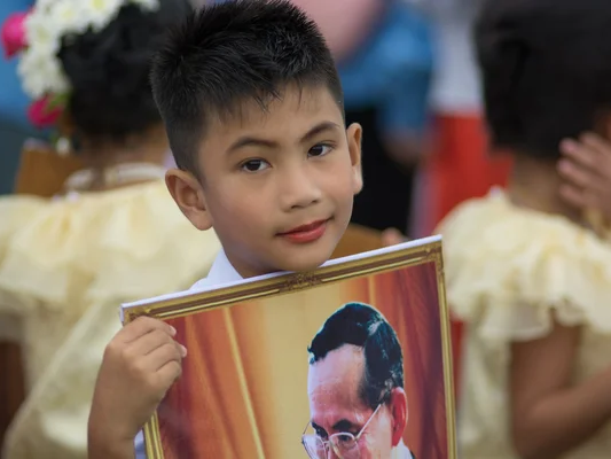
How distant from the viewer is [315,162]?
2869 millimetres

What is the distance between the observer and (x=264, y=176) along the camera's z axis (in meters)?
2.83

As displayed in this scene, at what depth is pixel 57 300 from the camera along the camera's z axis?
15.7ft

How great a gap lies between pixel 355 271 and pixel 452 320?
8.03 feet

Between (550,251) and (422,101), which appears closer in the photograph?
(550,251)

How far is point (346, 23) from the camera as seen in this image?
723cm

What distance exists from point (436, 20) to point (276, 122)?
4695mm

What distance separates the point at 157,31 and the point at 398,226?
115 inches

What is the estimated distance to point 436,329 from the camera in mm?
3126

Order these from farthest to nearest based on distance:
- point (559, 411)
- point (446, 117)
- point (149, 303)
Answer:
point (446, 117) → point (559, 411) → point (149, 303)

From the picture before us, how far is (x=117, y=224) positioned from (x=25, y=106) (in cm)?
235

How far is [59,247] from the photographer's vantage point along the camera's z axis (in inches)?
195

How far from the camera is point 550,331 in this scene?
4628 millimetres

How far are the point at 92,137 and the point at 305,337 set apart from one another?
7.97ft

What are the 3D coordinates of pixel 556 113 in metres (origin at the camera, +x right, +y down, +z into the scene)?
(0.53, -0.25, 4.91)

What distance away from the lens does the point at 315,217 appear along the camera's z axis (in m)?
2.83

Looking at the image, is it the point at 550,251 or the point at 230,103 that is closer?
the point at 230,103

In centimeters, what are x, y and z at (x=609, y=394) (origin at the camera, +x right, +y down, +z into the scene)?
(58, 31, 442)

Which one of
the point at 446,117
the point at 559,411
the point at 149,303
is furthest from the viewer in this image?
the point at 446,117

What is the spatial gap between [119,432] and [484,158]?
457cm

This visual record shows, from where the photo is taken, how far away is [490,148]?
17.4ft

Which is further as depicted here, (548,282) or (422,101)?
(422,101)

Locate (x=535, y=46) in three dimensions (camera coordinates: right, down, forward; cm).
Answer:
(49, -39, 488)
